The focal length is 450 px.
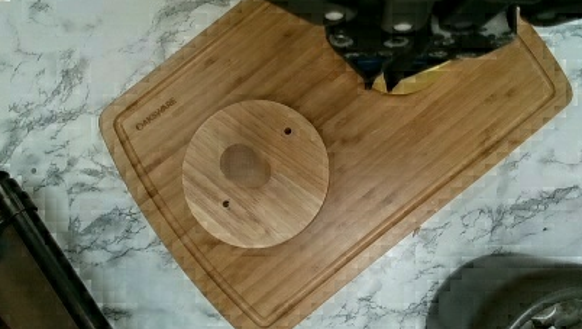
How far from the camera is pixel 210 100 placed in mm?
465

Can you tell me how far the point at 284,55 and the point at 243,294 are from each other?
24.3cm

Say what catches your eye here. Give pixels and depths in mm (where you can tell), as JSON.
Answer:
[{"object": "yellow mug", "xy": [410, 81]}, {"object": "marble bench", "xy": [52, 70], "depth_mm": 505}, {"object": "dark bowl", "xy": [487, 290], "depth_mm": 326}, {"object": "round wooden stand", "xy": [255, 173], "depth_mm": 380}, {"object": "tea bags", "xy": [565, 319], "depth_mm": 293}, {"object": "wooden cutting board", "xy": [391, 178], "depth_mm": 437}]

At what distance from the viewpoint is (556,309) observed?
0.966 feet

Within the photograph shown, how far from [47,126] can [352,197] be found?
34.2 centimetres

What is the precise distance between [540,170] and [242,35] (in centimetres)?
33.2

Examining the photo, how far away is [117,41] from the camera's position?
49.9 cm

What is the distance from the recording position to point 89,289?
47.2 cm

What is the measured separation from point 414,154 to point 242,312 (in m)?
0.23

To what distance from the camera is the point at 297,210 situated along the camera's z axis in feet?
1.36

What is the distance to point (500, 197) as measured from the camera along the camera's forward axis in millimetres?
440

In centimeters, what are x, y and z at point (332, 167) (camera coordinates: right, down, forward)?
(4.1, 0.3, 44.2)

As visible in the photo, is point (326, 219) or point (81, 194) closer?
point (326, 219)

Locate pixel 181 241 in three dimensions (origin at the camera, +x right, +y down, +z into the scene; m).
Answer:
(-0.109, 0.077, 0.450)

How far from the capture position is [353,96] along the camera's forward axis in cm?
44.9

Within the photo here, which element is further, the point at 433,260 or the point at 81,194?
the point at 81,194

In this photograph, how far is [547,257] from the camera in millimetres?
429
